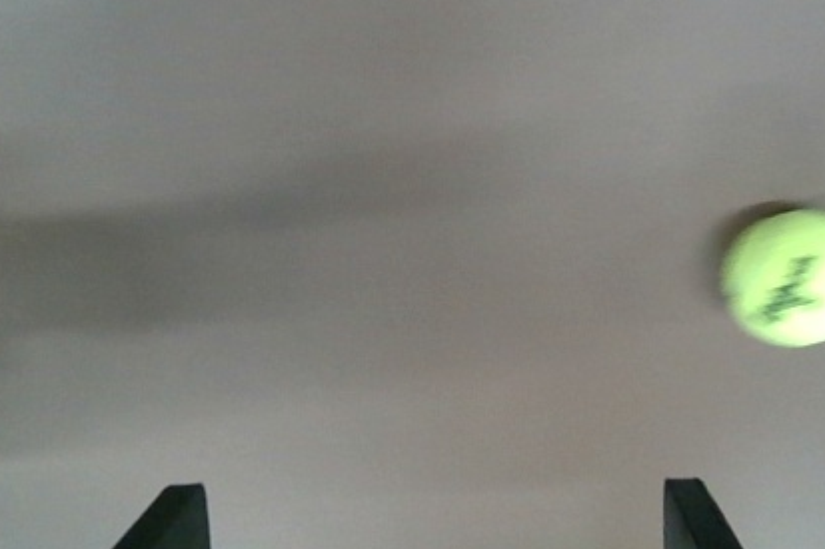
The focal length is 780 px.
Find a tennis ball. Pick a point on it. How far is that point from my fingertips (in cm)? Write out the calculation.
Where the fingertips would meet: at (437, 494), depth ≈ 16.4 cm
Tennis ball: at (800, 278), depth ≈ 36.4 cm
Ahead = object depth - fingertip depth = 36.4 - 16.4 = 20.0 cm
Right of the fingertips ≈ 15.8 cm
Down from the fingertips ≈ -2.9 cm
Straight-line distance = √(ahead² + right² + down²) = √(20.0² + 15.8² + (-2.9)²) = 25.7 cm
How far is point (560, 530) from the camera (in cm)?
51.5
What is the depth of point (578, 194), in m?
0.410
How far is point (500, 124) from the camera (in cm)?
39.5
